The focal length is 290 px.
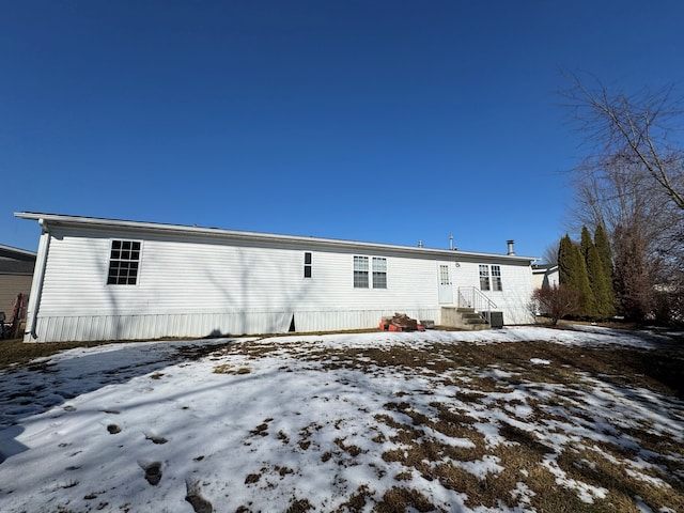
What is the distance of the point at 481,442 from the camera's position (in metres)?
2.99

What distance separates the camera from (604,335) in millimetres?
11008

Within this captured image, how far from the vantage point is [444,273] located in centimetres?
1428

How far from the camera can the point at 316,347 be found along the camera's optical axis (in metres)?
7.84

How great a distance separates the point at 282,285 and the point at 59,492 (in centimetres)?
934

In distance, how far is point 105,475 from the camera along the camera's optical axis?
239 cm

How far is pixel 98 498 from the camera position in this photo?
6.93 ft

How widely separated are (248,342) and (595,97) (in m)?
9.79

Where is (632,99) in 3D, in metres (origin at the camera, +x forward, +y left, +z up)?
(4.98, -4.96, 2.68)

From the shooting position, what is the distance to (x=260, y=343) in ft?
28.0

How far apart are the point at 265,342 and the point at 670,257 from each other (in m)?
9.95

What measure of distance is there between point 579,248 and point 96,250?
2423cm

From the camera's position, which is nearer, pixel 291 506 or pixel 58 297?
pixel 291 506

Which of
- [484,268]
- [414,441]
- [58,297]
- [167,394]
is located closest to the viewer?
[414,441]

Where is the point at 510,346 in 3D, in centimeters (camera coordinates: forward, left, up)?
(855, -494, -265)

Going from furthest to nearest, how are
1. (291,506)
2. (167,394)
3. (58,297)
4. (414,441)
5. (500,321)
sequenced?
(500,321), (58,297), (167,394), (414,441), (291,506)

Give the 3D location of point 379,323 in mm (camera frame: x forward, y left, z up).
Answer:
(12555, -1634, -2877)

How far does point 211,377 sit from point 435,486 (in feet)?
13.3

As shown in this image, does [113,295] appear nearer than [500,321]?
Yes

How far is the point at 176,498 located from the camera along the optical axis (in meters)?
2.14

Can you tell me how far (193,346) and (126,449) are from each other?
5562 mm

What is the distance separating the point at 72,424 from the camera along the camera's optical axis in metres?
3.22
